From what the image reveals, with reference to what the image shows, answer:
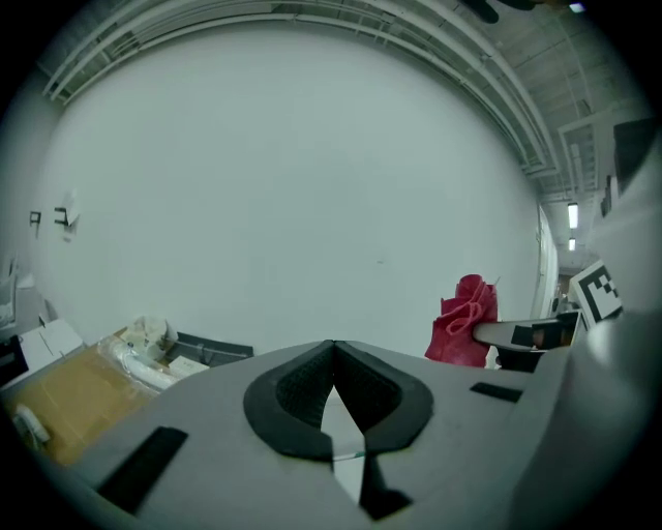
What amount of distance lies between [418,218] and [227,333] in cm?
81.8

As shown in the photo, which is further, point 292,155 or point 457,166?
point 457,166

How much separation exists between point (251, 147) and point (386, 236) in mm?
562

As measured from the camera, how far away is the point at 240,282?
440 mm

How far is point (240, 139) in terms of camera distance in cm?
40.7

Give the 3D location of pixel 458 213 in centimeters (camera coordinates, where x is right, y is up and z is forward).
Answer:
(63.0, 24.8, 63.1)

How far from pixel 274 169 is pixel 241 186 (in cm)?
12.0

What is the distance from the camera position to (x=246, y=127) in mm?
407

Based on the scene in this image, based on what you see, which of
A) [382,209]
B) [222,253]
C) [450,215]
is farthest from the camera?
[450,215]

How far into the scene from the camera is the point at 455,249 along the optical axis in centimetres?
63.2

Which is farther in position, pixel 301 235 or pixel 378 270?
pixel 378 270

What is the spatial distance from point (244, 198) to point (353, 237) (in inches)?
14.62

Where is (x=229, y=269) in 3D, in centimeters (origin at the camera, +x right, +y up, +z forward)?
(-31.4, -1.8, 43.0)

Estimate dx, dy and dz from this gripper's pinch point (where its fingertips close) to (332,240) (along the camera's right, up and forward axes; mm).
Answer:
(-5, 128, 388)

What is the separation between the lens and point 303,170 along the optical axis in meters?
0.47

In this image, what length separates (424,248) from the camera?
1.918 feet

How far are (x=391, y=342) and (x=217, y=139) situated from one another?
39.67 inches

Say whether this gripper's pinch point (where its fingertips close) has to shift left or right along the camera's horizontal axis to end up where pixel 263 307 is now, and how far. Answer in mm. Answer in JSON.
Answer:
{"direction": "left", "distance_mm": 223}

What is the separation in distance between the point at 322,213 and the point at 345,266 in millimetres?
188

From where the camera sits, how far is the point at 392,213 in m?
0.54

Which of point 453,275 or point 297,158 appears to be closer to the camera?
point 297,158

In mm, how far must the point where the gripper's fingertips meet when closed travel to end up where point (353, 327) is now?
460

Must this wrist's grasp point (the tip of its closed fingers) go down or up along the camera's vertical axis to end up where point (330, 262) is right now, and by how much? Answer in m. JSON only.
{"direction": "up", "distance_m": 0.058}

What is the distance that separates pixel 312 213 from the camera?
1.575 feet

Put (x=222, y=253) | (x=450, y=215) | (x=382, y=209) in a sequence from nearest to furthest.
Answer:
1. (x=222, y=253)
2. (x=382, y=209)
3. (x=450, y=215)

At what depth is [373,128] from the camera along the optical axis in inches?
20.11

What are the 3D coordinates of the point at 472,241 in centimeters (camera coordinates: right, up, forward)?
(75.0, 11.7, 66.5)
